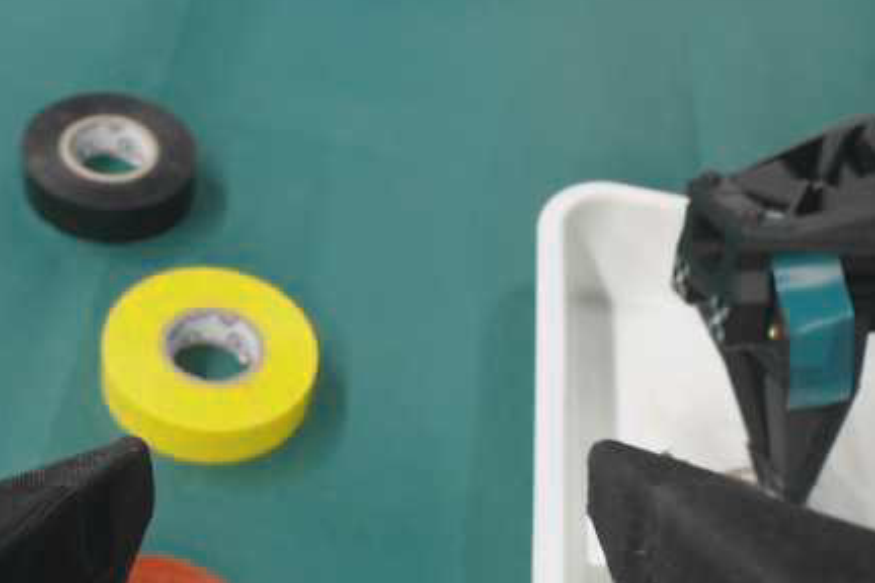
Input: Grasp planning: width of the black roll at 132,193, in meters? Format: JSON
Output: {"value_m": 0.063}
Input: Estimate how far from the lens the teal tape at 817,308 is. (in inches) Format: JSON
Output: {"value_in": 12.6}
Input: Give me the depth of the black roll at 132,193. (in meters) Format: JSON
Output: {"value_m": 0.494}
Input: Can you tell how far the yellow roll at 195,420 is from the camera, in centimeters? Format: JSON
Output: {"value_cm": 43.4}
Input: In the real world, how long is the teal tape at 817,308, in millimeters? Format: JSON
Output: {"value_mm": 38}
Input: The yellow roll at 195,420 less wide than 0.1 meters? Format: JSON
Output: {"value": true}
